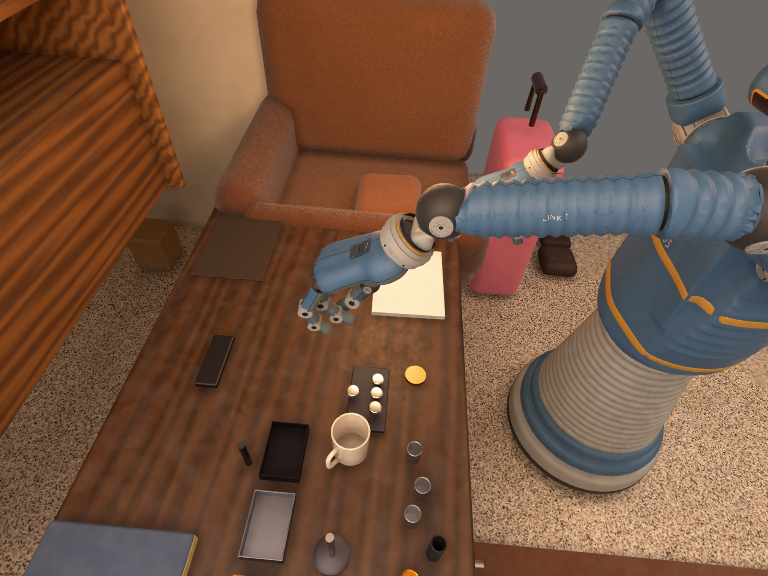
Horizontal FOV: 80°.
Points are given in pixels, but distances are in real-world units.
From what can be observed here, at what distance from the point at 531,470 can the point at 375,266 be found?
149.9cm

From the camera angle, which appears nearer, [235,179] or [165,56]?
[235,179]

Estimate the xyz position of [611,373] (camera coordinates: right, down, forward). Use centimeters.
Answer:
(72.0, 27.1, 144.9)

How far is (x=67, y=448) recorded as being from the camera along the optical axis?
180.8cm

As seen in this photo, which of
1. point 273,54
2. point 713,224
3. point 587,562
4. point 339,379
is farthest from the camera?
point 273,54

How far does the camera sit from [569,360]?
161.6cm

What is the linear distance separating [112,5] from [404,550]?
5.329 ft

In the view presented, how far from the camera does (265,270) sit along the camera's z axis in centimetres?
146.5

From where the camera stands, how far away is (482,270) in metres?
2.304

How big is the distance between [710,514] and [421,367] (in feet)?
4.645

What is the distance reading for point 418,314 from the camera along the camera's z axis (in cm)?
136.3

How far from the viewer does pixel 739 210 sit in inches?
21.96

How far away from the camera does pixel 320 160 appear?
7.122 ft

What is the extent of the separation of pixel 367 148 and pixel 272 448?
150.4cm

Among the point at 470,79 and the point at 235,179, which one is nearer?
the point at 235,179

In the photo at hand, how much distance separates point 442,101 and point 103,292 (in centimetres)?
191.2

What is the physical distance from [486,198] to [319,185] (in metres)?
1.523

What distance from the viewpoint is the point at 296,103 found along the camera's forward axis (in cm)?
201.2

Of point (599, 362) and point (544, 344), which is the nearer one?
point (599, 362)

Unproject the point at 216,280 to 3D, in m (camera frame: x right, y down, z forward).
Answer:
(-0.525, -0.024, 1.436)

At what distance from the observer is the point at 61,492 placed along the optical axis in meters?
1.699

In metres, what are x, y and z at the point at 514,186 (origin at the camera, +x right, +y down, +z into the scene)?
(0.175, -0.136, 0.614)

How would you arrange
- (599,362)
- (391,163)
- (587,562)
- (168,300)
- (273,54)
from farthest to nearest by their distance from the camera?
(391,163) > (273,54) > (587,562) > (599,362) > (168,300)
